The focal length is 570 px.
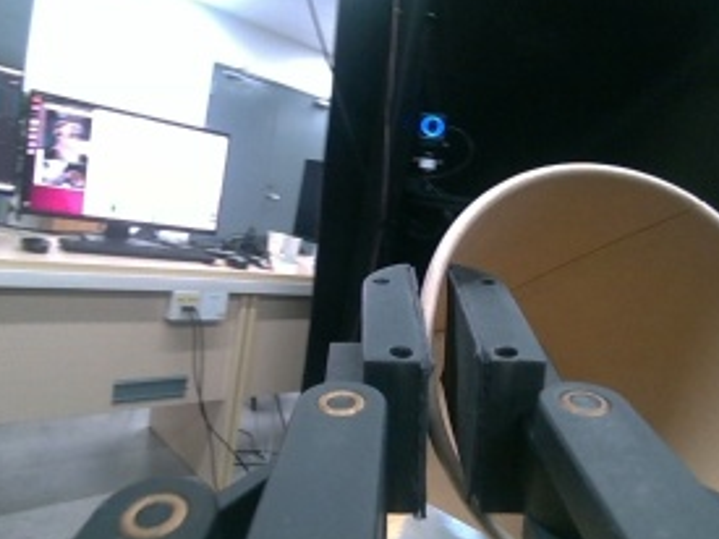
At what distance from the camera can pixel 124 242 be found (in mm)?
1862

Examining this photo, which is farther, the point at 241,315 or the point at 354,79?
the point at 241,315

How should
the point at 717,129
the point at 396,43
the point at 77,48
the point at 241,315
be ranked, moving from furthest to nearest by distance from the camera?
the point at 77,48
the point at 241,315
the point at 396,43
the point at 717,129

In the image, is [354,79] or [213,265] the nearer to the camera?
[354,79]

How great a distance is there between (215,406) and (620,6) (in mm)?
1579

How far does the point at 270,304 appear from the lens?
1.85m

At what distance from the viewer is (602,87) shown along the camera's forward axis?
1.29m

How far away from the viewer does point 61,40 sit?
380.6 cm

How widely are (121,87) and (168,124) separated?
260.0 cm

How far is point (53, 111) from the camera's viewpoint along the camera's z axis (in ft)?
5.53

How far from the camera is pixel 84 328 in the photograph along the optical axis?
1.50 metres

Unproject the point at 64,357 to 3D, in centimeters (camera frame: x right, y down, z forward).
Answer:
(-76.7, 22.8, 148.1)

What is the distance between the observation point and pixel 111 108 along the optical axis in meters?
1.78

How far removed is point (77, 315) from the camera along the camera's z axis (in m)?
1.48

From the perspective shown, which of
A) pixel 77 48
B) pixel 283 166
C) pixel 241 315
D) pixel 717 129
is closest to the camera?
pixel 717 129

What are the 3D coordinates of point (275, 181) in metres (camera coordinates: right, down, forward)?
(-0.759, -0.795, 5.217)

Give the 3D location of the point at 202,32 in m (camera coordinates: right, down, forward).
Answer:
(-1.214, -1.834, 4.457)

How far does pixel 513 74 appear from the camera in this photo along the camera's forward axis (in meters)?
1.48

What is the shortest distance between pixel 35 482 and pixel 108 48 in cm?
323.4

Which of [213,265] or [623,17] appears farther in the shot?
[213,265]

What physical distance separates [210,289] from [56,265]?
1.361ft

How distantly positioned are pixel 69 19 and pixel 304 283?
10.141ft

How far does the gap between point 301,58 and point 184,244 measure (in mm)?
3554
